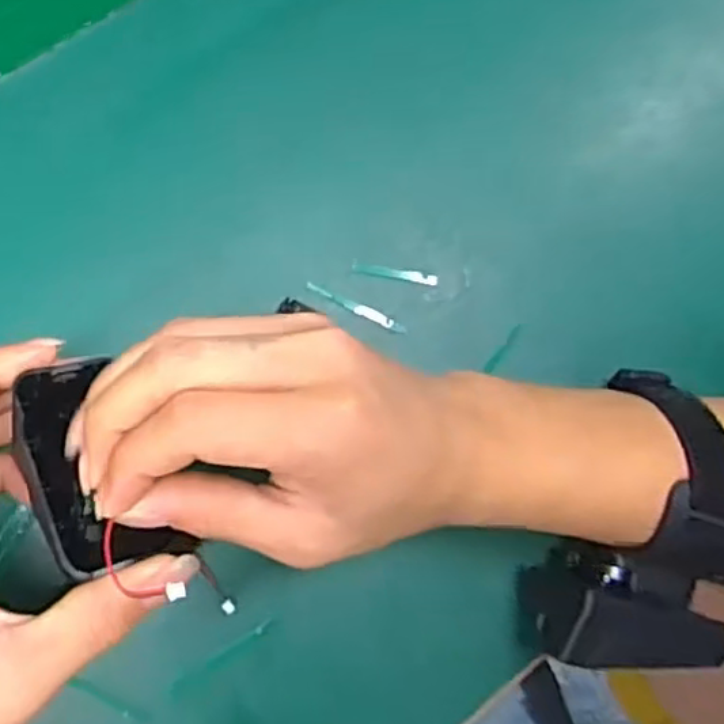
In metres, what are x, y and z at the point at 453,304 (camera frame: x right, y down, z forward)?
(0.039, -0.029, 0.396)

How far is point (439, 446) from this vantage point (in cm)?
28.0

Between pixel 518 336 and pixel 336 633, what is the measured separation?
150 mm

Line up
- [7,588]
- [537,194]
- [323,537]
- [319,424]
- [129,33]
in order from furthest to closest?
1. [537,194]
2. [129,33]
3. [7,588]
4. [323,537]
5. [319,424]

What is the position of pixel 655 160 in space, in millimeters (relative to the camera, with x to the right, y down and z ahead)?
(147, -108, 449)

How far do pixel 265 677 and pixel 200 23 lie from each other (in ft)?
0.979

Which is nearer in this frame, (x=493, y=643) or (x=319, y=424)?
(x=319, y=424)

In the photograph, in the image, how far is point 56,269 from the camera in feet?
1.195

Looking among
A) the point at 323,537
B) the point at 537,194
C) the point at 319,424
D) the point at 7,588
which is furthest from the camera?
the point at 537,194

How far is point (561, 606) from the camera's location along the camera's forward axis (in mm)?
377

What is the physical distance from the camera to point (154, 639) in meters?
0.343

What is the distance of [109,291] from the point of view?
0.371 metres

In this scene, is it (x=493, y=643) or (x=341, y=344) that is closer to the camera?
(x=341, y=344)

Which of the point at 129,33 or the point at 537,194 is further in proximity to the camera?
the point at 537,194

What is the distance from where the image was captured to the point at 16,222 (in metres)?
0.361

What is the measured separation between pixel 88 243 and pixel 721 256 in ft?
1.011

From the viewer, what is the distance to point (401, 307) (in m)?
0.391

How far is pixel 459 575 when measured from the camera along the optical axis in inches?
14.97

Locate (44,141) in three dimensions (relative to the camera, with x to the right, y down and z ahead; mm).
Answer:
(-155, -107, 367)

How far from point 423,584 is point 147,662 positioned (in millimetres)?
118

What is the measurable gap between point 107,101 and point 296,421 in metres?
0.224

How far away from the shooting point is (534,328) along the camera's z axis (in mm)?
399

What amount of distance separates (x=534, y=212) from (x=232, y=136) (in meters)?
0.154
